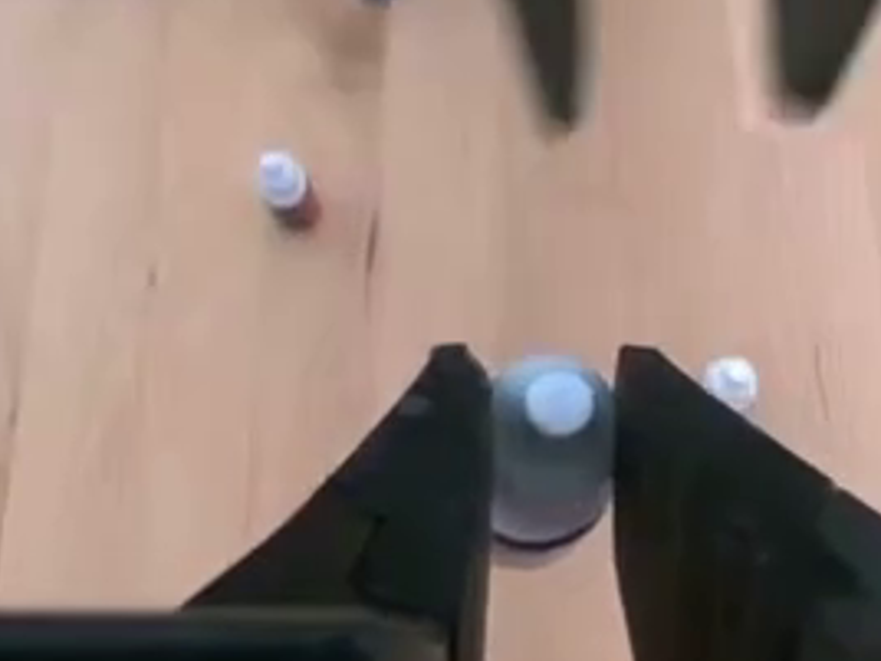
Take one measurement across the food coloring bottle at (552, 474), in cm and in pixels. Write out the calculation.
Physical size: about 1.8 cm
Opposite edges: (552, 356), (552, 550)
Size in the image = 550 - 356 = 194 px
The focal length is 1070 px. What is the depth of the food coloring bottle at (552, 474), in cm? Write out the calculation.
Distance = focal length * physical size / size in the image = 1070 * 1.8 / 194 = 9.9 cm
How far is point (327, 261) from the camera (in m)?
0.42
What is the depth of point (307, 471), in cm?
39.2
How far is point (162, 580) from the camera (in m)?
0.38
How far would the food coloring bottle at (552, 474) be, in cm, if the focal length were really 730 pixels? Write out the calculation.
Distance = focal length * physical size / size in the image = 730 * 1.8 / 194 = 6.8 cm
